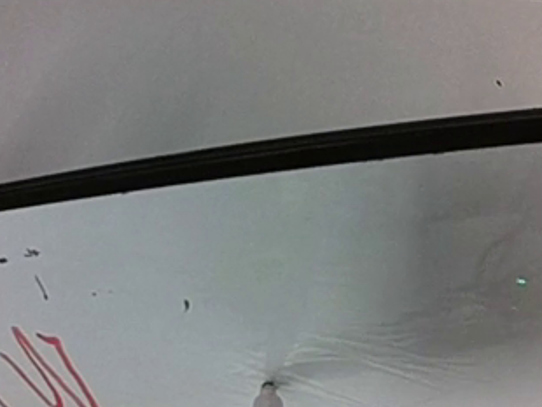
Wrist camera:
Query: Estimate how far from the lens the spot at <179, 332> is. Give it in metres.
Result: The spot at <179, 332> is at a depth of 0.158 metres.
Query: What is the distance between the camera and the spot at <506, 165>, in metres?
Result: In camera coordinates, the spot at <506, 165> has a depth of 0.117 metres.
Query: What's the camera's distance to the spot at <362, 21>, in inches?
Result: The spot at <362, 21> appears at a camera distance of 18.1 inches.
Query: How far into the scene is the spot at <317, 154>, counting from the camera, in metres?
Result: From where the picture was taken, the spot at <317, 154> is about 0.123 metres away.
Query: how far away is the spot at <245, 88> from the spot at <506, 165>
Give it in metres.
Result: The vector from the spot at <506, 165> to the spot at <245, 88> has a length of 0.346 metres.
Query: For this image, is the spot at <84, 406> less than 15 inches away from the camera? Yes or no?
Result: Yes
